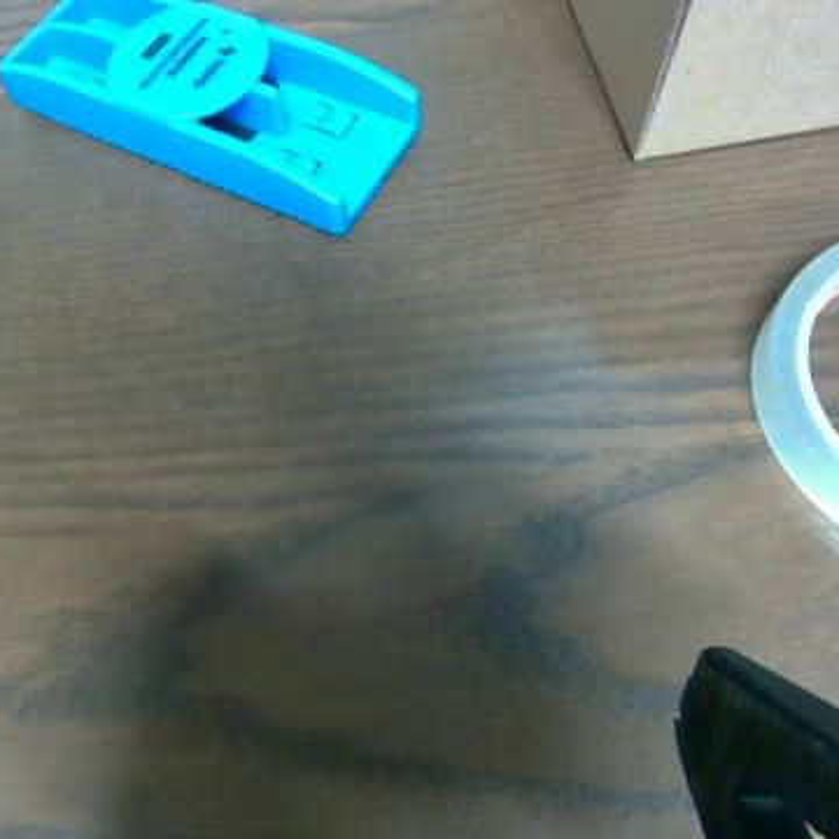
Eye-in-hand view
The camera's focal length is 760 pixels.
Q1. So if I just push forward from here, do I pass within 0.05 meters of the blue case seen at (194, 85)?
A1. nope

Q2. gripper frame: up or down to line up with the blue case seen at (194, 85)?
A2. up

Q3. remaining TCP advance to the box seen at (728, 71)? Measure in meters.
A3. 0.163

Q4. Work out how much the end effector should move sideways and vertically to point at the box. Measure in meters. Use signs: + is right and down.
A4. [0.115, -0.067]

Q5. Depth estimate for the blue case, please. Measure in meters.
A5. 0.235

